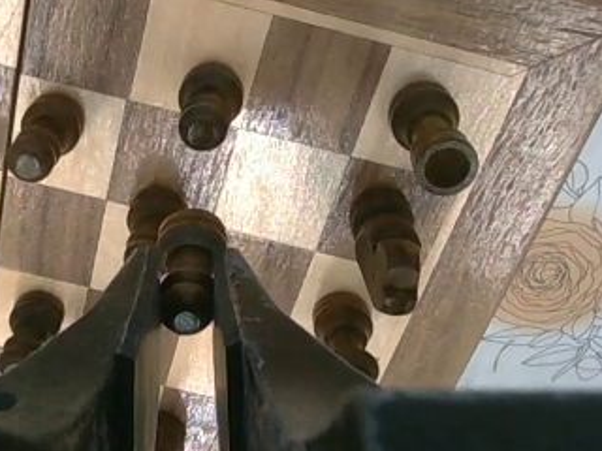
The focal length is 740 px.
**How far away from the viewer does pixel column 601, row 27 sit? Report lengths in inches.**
7.1

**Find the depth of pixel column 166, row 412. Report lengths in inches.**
9.4

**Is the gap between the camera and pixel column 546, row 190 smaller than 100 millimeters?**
Nope.

